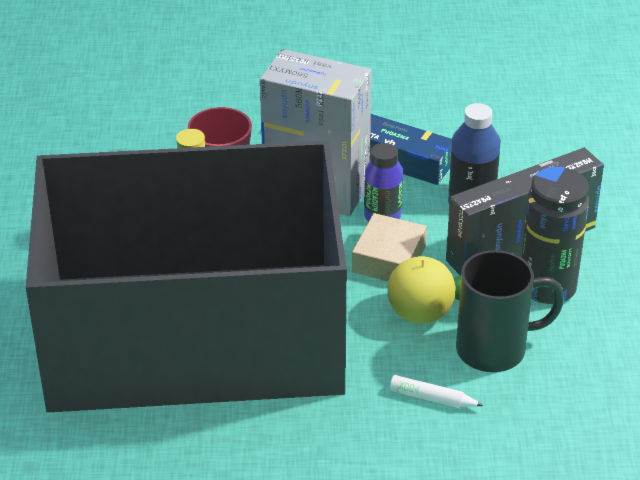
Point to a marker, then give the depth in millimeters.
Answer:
(432, 392), 1612 millimeters

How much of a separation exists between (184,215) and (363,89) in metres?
0.24

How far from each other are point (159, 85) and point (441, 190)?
40.3cm

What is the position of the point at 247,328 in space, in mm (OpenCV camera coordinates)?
(-70, 85, 1559)

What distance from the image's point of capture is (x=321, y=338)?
1576mm

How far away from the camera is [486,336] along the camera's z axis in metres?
1.62

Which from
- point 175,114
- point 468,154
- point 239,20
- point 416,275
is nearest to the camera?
point 416,275

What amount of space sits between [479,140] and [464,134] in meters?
0.02

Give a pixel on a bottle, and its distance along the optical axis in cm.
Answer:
[474,151], 178.2 cm

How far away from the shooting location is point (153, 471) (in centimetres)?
155.4

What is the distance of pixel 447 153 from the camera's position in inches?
73.95

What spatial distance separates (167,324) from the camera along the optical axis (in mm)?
1547

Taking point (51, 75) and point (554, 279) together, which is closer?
point (554, 279)

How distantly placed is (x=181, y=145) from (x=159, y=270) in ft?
0.47

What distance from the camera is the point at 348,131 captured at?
1762 mm

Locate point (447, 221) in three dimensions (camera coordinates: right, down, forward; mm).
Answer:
(145, -21, 1834)

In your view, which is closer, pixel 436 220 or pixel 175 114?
pixel 436 220

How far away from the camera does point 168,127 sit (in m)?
1.97

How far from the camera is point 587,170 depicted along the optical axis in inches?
69.13
